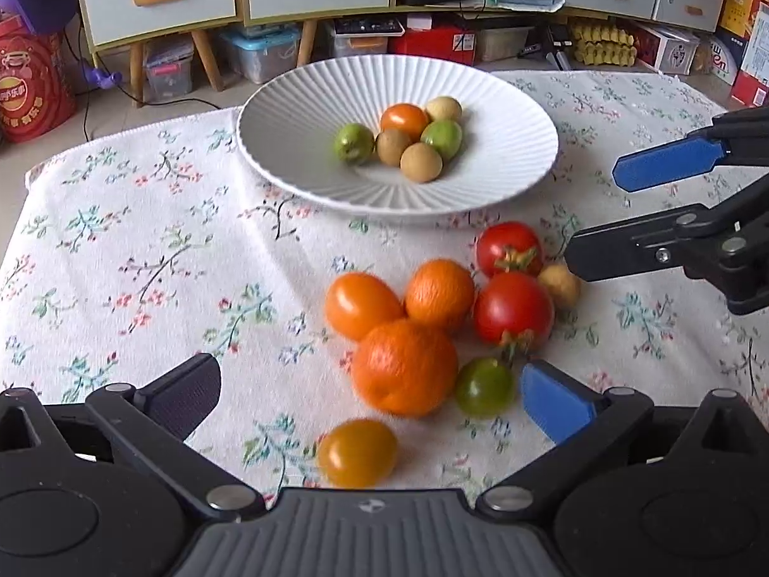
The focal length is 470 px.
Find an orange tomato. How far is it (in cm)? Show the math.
Location: (363, 305)
Edge pixels: (326, 321), (389, 287)
Size in pixels = sqrt((389 - 326)**2 + (321 - 287)**2) = 72 px
Real size ~ 3.3 cm
Depth = focal length * real size / size in pixels = 470 * 3.3 / 72 = 21.5 cm
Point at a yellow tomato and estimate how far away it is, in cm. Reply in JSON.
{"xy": [358, 452], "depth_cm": 15.9}
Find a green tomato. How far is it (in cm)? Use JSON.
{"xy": [484, 386], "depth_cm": 18.1}
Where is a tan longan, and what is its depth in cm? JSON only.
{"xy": [561, 286], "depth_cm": 22.2}
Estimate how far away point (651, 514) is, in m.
0.050
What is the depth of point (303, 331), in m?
0.225
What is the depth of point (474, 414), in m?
0.183
